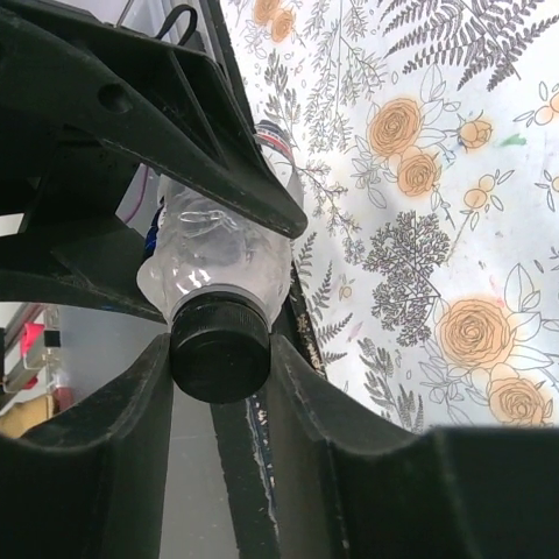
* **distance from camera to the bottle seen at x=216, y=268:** 14.8 centimetres.
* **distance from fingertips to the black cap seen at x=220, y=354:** 2.2 centimetres.
